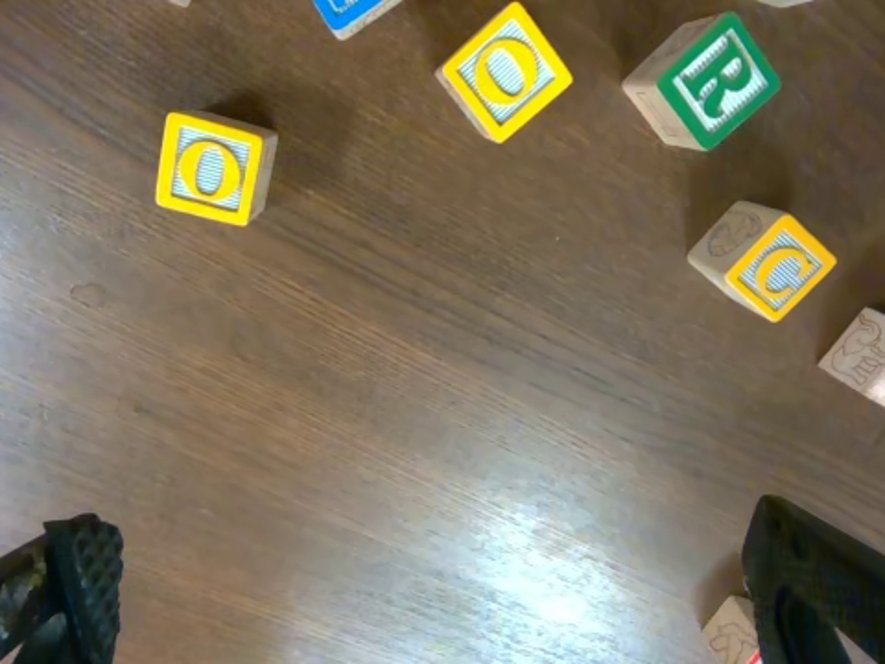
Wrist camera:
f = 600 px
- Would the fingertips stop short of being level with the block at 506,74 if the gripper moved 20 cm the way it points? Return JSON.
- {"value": false}
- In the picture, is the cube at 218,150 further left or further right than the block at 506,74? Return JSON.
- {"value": "left"}
